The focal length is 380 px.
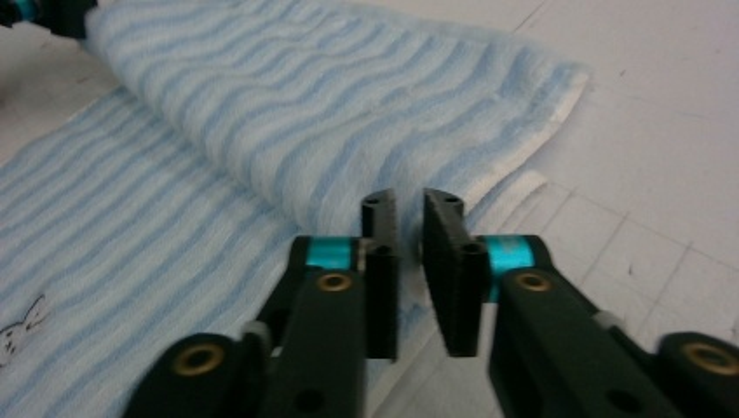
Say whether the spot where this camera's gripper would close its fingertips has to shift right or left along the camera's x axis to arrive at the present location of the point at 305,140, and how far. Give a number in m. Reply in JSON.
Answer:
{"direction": "left", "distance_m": 0.036}

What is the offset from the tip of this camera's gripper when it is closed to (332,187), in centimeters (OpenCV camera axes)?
(-2.0, -1.3, 0.6)

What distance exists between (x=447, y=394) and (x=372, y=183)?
0.067 metres

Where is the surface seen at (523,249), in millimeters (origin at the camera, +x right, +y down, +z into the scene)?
(31, 8, 76)

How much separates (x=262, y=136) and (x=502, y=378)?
139 millimetres

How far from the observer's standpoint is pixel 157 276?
161mm

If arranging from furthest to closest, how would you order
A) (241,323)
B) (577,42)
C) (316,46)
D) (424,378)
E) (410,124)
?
(316,46)
(577,42)
(410,124)
(241,323)
(424,378)

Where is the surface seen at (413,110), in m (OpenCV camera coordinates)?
(0.020, -0.044, 0.171)

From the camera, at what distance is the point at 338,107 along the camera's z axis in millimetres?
183

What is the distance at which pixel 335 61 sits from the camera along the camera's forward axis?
0.207m

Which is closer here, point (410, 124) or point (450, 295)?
point (450, 295)

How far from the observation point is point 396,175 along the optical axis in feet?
0.359

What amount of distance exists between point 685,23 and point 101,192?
11.94 inches

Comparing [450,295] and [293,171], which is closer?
[450,295]

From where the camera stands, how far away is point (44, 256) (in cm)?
18.1

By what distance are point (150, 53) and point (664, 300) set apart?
0.852 ft

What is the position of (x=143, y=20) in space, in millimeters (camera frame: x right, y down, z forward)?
(-130, -109, 217)

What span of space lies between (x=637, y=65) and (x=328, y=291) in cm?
18.6

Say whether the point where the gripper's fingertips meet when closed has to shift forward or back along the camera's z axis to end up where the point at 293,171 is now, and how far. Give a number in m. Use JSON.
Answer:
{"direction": "forward", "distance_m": 0.037}

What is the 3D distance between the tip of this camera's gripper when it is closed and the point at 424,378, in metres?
0.047

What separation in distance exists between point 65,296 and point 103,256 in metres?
0.022

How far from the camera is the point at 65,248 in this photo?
0.595 ft

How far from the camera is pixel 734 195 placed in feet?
0.424

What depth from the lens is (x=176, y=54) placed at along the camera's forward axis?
213mm

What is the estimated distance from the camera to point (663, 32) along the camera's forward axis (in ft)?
0.589

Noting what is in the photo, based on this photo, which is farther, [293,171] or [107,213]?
[107,213]

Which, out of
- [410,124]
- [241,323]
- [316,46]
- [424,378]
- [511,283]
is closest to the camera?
[511,283]
